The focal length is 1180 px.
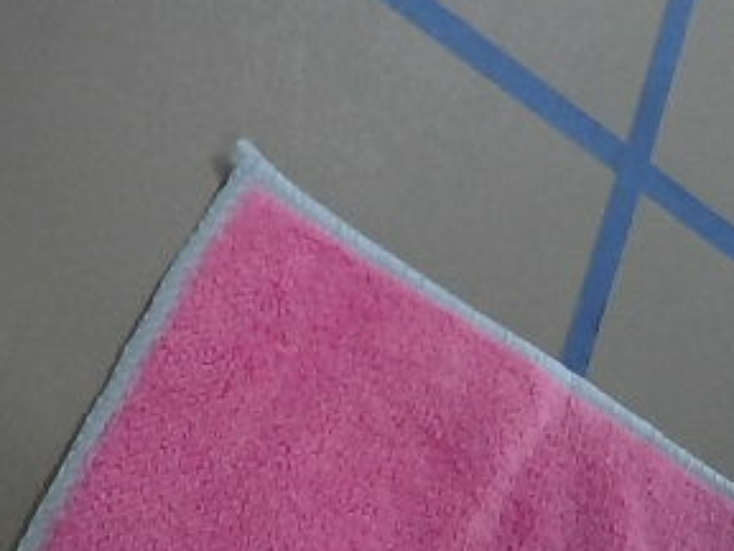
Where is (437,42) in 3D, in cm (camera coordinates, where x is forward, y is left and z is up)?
(31.6, -1.8, 6.2)

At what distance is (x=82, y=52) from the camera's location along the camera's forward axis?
26.2 cm

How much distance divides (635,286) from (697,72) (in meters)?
0.075

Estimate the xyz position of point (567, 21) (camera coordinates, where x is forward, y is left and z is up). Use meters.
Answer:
(0.342, -0.057, 0.073)

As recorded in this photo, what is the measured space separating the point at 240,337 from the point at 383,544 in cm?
6.1

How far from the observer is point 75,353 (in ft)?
0.828

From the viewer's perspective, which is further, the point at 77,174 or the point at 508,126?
the point at 508,126

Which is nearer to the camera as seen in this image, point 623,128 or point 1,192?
point 1,192

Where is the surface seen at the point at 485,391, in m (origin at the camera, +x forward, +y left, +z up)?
(0.302, -0.030, -0.030)

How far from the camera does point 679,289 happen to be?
0.353 meters

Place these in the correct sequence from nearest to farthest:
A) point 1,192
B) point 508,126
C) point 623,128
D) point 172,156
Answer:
point 1,192, point 172,156, point 508,126, point 623,128

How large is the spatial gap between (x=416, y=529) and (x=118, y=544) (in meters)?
0.076

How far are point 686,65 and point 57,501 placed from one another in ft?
0.764

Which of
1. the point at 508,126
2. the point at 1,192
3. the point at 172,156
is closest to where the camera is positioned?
the point at 1,192

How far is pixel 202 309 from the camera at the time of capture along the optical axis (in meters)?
0.267

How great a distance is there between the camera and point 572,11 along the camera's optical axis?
344 millimetres

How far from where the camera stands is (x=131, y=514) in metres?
0.250

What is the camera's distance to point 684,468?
0.341m

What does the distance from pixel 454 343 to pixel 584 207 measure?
0.065 m

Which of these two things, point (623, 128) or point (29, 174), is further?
point (623, 128)

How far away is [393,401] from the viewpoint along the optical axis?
0.944ft

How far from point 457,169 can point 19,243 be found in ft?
0.390

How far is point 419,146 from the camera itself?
12.12 inches
